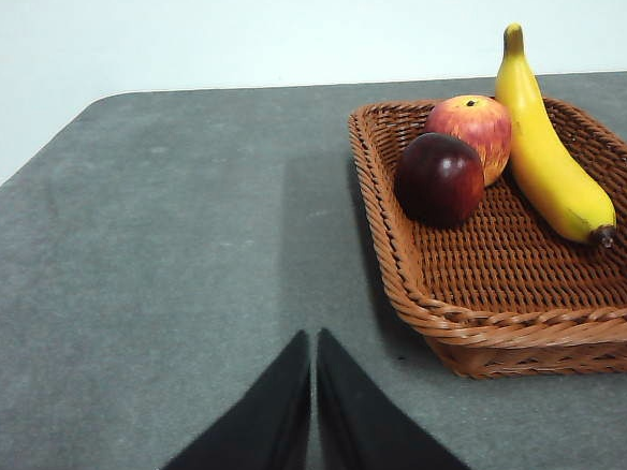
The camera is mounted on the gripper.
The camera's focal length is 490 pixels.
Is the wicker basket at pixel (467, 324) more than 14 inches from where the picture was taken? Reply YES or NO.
NO
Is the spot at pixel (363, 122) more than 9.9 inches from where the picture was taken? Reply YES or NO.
YES
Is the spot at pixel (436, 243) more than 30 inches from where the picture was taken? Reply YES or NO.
NO
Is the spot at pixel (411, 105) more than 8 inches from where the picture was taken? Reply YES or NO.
YES
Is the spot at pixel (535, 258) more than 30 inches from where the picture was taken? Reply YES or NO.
NO
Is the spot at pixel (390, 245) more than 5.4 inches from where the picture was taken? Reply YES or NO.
YES
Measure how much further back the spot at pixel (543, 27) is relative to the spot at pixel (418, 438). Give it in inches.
23.4 inches
